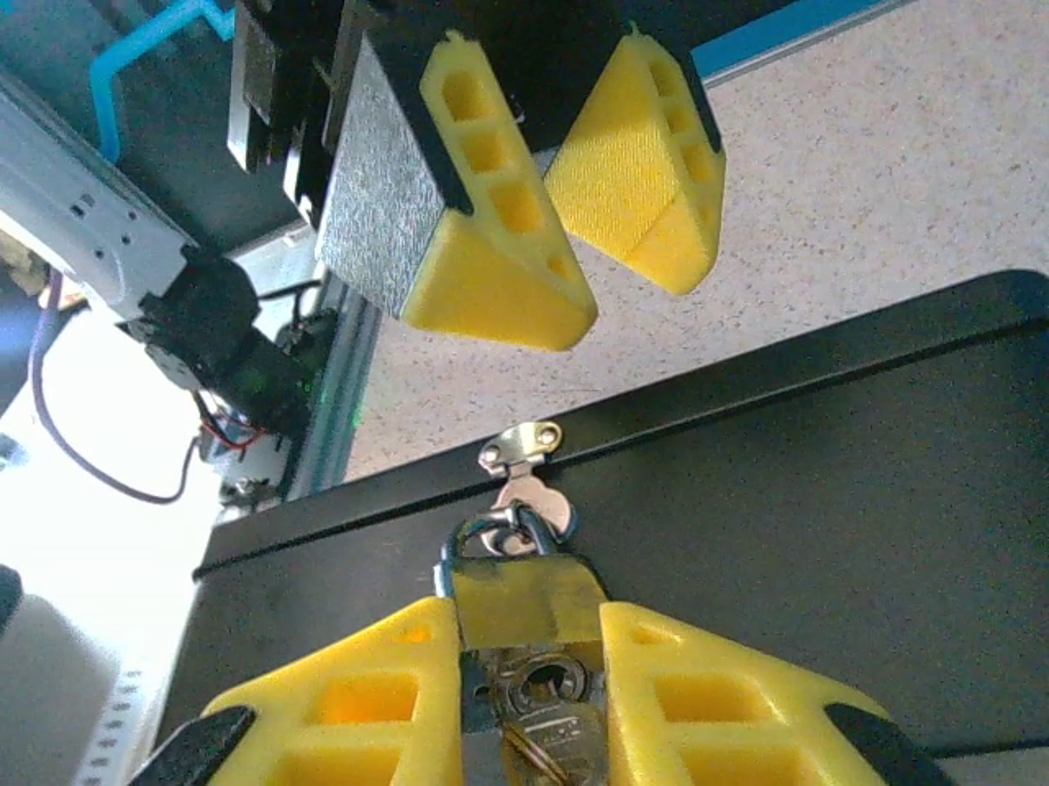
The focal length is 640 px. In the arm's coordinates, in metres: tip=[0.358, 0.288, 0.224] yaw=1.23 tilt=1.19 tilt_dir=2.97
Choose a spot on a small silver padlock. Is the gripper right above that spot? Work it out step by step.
Small silver padlock: pixel (523, 600)
Spot straight below the gripper: (536, 637)
Offset right in the image ≈ -0.004 m
Offset up in the image ≈ 0.007 m
Image right, in the arm's axes = (cos(yaw), sin(yaw)) = (cos(1.23), sin(1.23)) = (0.334, 0.942)
Image up, in the arm's axes = (-sin(yaw), cos(yaw)) = (-0.942, 0.334)
Move = offset right · image right + offset up · image up = -0.004 · (0.334, 0.942) + 0.007 · (-0.942, 0.334) = (-0.008, -0.001) m
New position = tip + move = (0.358, 0.288) + (-0.008, -0.001) = (0.350, 0.287) m
Distance to move = √((-0.008)² + (-0.001)²) = 0.008 m
Lined up (within 0.02 m)? 0.008 < 0.02, so yes
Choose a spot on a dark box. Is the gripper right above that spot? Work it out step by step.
Dark box: pixel (787, 493)
Spot straight below the gripper: (536, 637)
Offset right in the image ≈ 0.039 m
Offset up in the image ≈ 0.035 m
Image right, in the arm's axes = (cos(yaw), sin(yaw)) = (cos(1.23), sin(1.23)) = (0.334, 0.942)
Image up, in the arm's axes = (-sin(yaw), cos(yaw)) = (-0.942, 0.334)
Move = offset right · image right + offset up · image up = 0.039 · (0.334, 0.942) + 0.035 · (-0.942, 0.334) = (-0.020, 0.048) m
New position = tip + move = (0.358, 0.288) + (-0.020, 0.048) = (0.338, 0.336) m
Distance to move = √((-0.020)² + 0.048²) = 0.052 m
Lined up (within 0.02 m)? 0.052 ≥ 0.02, so no
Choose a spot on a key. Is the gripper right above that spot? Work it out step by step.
Key: pixel (551, 745)
Spot straight below the gripper: (536, 637)
Offset right in the image ≈ 0.001 m
Offset up in the image ≈ -0.014 m
Image right, in the arm's axes = (cos(yaw), sin(yaw)) = (cos(1.23), sin(1.23)) = (0.334, 0.942)
Image up, in the arm's axes = (-sin(yaw), cos(yaw)) = (-0.942, 0.334)
Move = offset right · image right + offset up · image up = 0.001 · (0.334, 0.942) + (-0.014) · (-0.942, 0.334) = (0.014, -0.004) m
New position = tip + move = (0.358, 0.288) + (0.014, -0.004) = (0.372, 0.284) m
Distance to move = √(0.014² + (-0.004)²) = 0.015 m
Lined up (within 0.02 m)? 0.015 < 0.02, so yes
